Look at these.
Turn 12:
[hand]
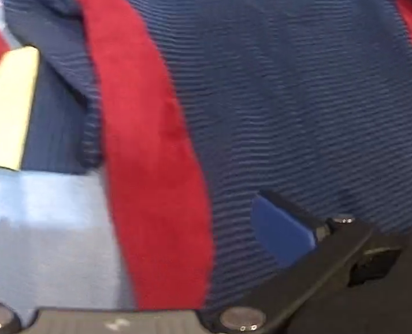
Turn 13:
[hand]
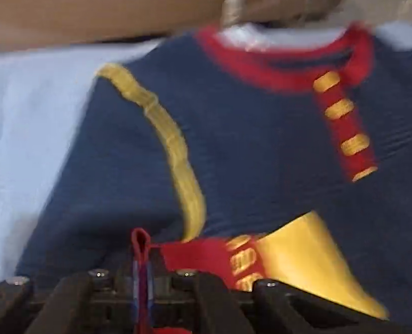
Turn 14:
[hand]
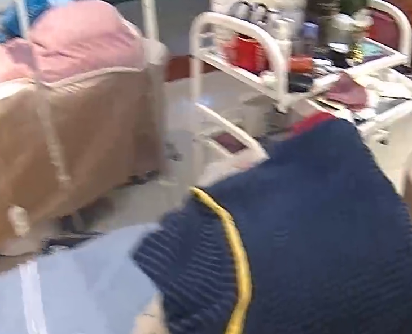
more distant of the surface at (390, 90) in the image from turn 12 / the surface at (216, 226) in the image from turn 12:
surface at (390, 90) in the image from turn 12
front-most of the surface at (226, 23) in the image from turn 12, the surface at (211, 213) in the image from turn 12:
surface at (211, 213) in the image from turn 12
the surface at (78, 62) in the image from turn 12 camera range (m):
0.304
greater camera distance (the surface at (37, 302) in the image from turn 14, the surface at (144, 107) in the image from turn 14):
surface at (144, 107) in the image from turn 14
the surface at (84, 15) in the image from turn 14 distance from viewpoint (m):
1.286
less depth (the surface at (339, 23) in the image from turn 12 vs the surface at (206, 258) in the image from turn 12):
surface at (206, 258) in the image from turn 12
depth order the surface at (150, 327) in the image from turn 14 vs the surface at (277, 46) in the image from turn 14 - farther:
surface at (277, 46) in the image from turn 14
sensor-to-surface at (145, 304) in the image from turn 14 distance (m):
0.513
